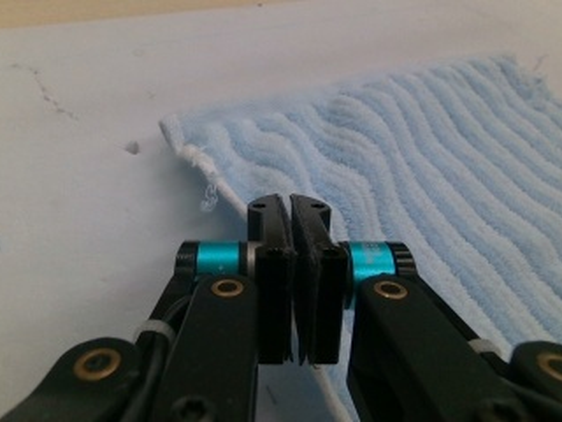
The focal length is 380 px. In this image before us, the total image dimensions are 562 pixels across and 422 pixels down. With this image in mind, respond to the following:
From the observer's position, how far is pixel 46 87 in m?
0.156

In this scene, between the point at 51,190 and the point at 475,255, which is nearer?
the point at 51,190

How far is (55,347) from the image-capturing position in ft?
0.328

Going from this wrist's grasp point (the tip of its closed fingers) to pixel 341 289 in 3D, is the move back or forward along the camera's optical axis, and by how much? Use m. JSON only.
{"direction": "back", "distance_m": 0.034}

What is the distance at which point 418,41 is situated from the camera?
0.897 feet

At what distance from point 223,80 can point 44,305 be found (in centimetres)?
13.3

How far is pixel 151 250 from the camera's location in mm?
125

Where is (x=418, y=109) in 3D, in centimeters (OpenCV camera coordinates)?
(7.7, -5.7, 22.1)

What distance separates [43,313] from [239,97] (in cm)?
12.7

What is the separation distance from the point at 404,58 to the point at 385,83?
0.041 m

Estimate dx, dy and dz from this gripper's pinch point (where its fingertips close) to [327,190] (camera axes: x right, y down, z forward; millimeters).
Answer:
(20, -16, 49)

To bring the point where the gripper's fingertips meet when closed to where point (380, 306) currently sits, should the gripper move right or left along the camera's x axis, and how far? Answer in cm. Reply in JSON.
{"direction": "right", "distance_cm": 1.8}

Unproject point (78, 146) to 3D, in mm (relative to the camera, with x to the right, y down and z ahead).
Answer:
(-79, -25, 142)

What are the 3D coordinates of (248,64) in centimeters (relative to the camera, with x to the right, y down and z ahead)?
(-1.8, -7.9, 20.5)

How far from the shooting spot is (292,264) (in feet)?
0.273

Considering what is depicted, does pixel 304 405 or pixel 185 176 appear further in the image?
pixel 185 176

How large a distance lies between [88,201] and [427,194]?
144 mm

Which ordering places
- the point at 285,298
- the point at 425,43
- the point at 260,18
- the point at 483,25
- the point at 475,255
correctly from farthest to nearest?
the point at 483,25
the point at 425,43
the point at 260,18
the point at 475,255
the point at 285,298

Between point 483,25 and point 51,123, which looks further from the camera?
point 483,25

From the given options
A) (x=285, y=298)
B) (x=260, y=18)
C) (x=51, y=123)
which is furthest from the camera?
(x=260, y=18)

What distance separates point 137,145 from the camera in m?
0.150

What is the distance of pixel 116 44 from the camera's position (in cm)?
18.5

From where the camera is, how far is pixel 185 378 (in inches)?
1.99

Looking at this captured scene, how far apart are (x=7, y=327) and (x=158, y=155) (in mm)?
80

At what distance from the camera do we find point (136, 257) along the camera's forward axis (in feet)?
0.401

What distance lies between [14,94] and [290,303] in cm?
14.8

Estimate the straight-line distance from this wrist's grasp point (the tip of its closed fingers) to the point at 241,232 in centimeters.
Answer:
1.9
